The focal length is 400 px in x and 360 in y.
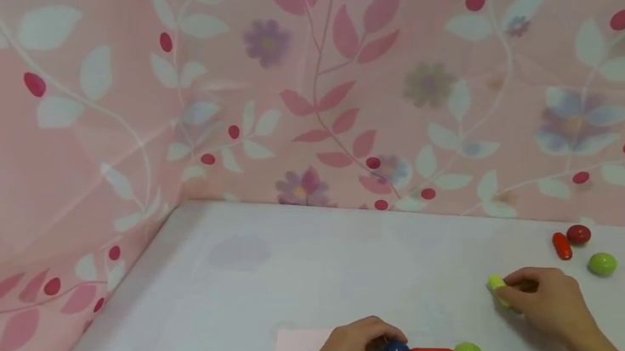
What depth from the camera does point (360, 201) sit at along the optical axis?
0.699 meters

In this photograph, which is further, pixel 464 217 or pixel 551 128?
pixel 464 217

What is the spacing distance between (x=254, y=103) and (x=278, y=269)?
11.05 inches

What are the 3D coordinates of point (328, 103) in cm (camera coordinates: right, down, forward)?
(2.3, -11.1, 57.1)

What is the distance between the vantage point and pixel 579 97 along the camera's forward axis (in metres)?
0.516

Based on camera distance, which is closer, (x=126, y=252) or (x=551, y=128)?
(x=551, y=128)

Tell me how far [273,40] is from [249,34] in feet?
0.111

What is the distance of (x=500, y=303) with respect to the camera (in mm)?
494

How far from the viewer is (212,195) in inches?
30.12

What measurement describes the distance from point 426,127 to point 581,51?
0.218m

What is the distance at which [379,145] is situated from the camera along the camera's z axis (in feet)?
2.095

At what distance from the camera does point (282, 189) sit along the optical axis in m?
0.718

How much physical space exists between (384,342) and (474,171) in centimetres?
32.9

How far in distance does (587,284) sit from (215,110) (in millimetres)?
632

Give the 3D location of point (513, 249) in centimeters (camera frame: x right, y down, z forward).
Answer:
(31.9, 12.9, 59.2)

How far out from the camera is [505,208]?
0.638 metres

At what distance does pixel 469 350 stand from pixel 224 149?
1.654 feet

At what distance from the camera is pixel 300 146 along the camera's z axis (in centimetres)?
65.1

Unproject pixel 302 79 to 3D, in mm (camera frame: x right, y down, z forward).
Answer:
(-11, -140, 557)

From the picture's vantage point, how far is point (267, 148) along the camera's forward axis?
0.659m

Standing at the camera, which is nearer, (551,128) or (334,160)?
(551,128)
